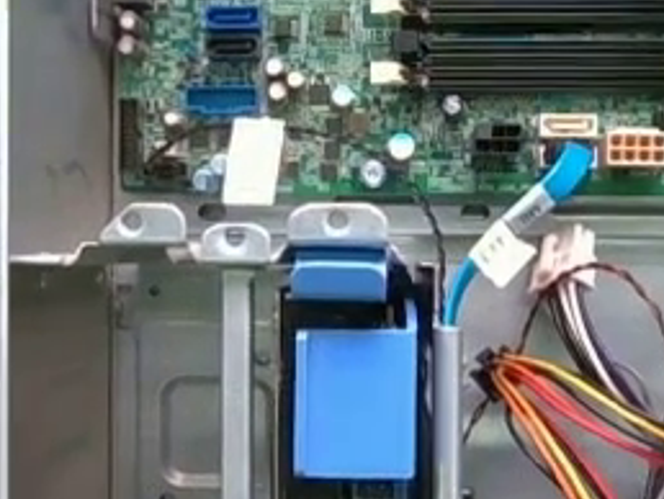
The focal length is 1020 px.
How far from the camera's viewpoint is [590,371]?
297mm

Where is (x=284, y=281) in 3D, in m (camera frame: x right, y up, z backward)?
(-0.009, -0.006, -0.186)

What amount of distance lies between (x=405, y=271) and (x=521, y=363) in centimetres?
10.9

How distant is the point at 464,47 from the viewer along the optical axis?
0.312 meters

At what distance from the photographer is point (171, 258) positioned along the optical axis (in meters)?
0.192

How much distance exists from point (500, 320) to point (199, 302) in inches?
3.86

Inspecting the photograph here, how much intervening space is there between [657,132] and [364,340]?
162 millimetres

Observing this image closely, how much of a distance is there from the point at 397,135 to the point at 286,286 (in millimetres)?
141

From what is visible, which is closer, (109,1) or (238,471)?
(238,471)

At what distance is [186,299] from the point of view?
0.335 meters

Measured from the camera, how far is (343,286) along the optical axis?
0.569 feet

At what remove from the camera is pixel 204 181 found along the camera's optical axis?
0.318 m

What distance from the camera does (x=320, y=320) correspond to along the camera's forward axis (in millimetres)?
179

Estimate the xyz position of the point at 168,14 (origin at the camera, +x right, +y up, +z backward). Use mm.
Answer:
(-51, 74, -321)

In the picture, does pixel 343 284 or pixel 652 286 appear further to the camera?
pixel 652 286

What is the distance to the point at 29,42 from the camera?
10.08 inches

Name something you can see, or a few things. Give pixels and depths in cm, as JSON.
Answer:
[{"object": "disk", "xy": [356, 415], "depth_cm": 17.7}]

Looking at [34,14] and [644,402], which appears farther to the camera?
[644,402]
